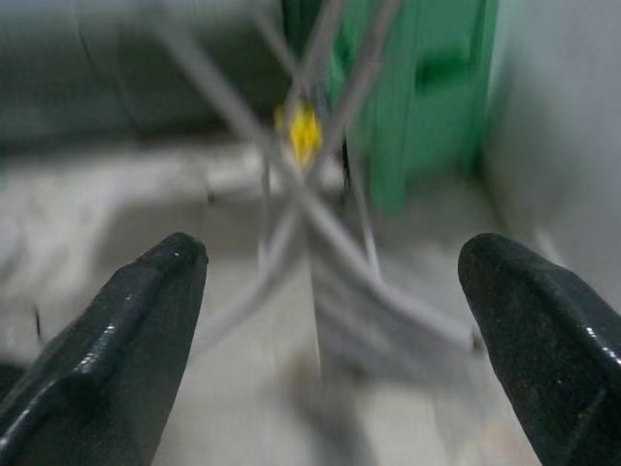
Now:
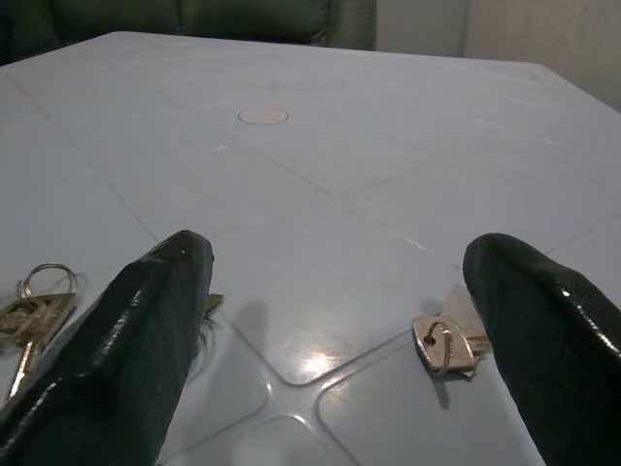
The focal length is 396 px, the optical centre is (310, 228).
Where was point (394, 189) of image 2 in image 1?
out of view
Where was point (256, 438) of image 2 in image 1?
out of view
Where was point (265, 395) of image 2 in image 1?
out of view
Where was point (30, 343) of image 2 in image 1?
out of view
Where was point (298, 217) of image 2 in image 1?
out of view
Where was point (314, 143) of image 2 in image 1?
out of view
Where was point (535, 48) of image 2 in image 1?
out of view
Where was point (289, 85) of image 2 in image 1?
out of view
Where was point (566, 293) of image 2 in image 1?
on the gripper
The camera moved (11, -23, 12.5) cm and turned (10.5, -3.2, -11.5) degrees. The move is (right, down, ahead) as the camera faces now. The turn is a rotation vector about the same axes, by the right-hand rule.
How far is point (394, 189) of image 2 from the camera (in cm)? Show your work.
Same point in image 1: out of view, so can't triangulate
Estimated depth ≈ 28.0 cm
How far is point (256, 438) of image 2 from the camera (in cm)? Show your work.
Same point in image 1: out of view, so can't triangulate
Estimated depth ≈ 13.4 cm
